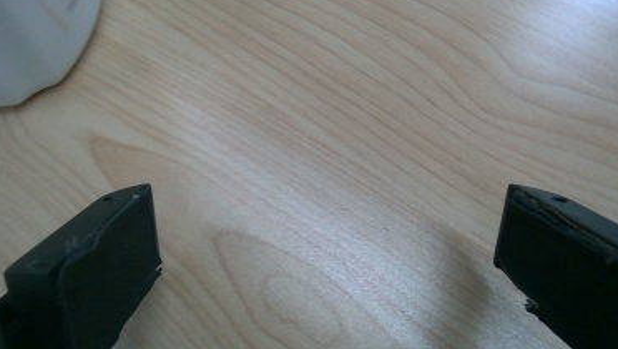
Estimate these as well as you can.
For the point at column 281, row 24 versus the point at column 386, row 233, closer to the camera is the point at column 386, row 233.
For the point at column 434, row 63 versus the point at column 273, row 186, closer to the camera is the point at column 273, row 186.
For the point at column 316, row 294 versus the point at column 562, row 107, closer to the camera is the point at column 316, row 294.
From the viewpoint of this photo, the point at column 464, row 196 is 11.8 centimetres away.
